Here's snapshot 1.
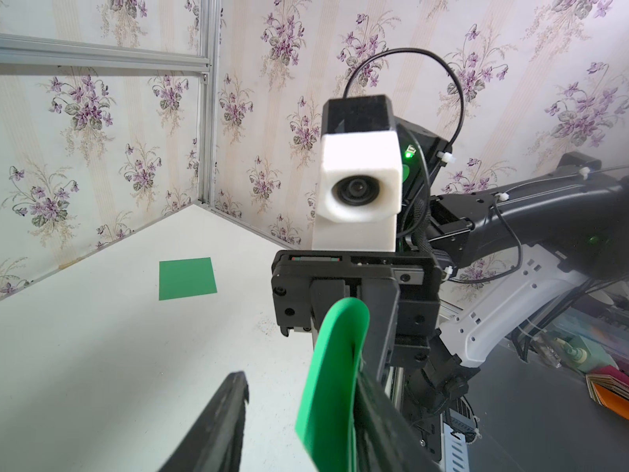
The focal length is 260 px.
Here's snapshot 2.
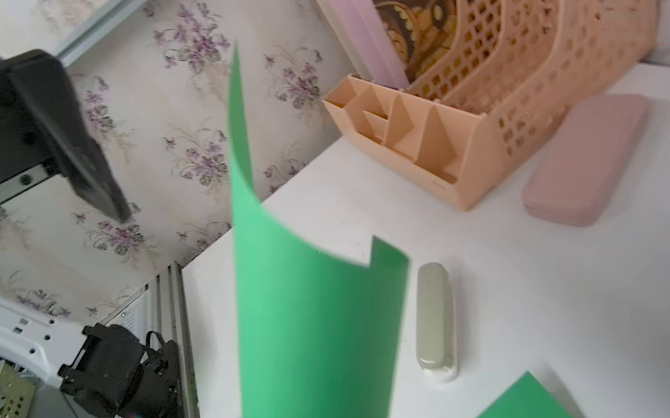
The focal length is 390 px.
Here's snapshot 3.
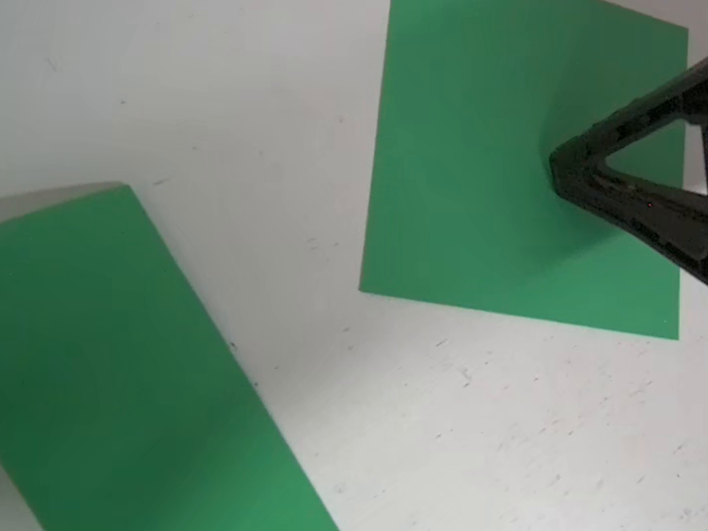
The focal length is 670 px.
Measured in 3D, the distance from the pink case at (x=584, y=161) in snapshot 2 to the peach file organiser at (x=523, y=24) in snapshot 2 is 21 cm.
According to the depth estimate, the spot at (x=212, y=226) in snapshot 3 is 21 cm from the camera.
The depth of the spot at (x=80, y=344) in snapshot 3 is 20 cm.
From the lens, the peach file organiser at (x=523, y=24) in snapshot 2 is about 54 cm away.
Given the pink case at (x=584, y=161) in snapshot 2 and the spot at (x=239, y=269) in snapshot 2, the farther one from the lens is the pink case at (x=584, y=161) in snapshot 2.
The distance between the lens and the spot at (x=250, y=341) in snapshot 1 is 52 cm.
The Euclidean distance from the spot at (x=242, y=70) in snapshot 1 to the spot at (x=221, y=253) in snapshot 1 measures 48 cm.
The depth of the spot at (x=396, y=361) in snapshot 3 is 21 cm.
